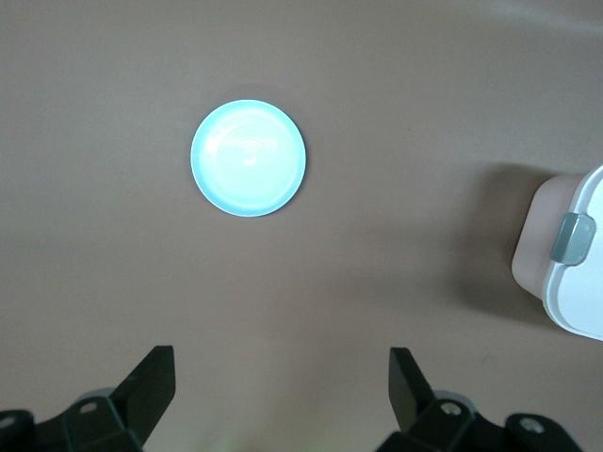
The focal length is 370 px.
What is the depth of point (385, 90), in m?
0.581
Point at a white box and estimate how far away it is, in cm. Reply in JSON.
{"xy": [566, 259], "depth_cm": 45.6}
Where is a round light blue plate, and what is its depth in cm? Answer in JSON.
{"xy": [249, 158], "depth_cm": 59.5}
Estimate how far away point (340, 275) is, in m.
0.626
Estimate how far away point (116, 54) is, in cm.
58.1
